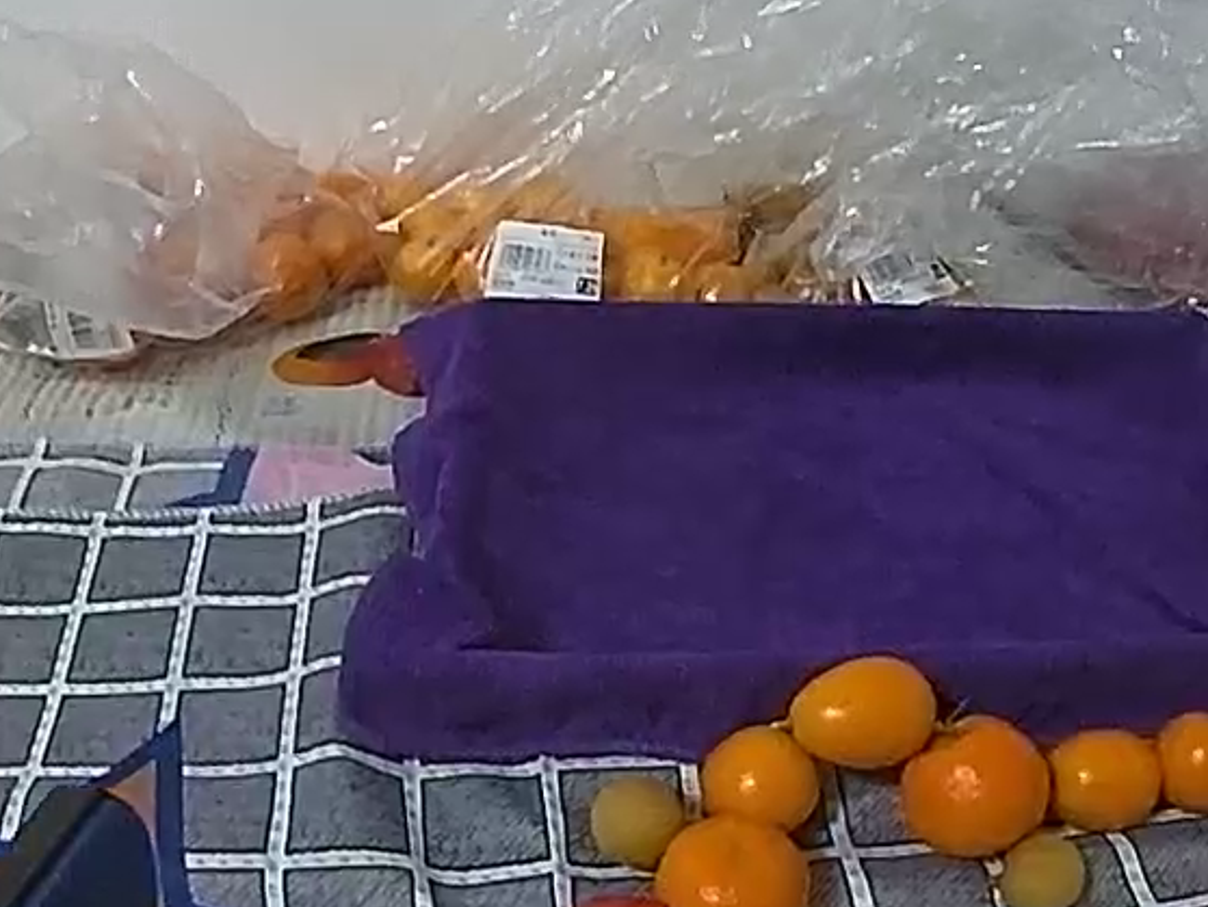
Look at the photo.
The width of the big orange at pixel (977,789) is 0.04 metres.
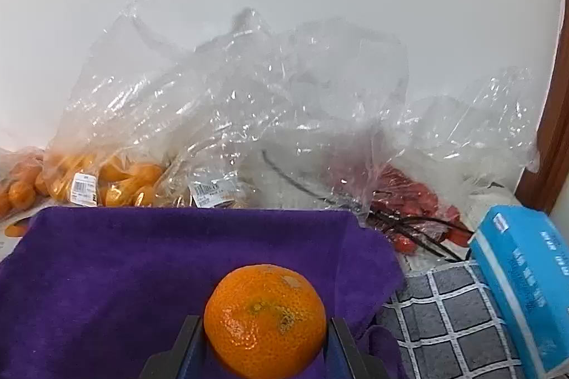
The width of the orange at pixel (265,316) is 0.04 metres.
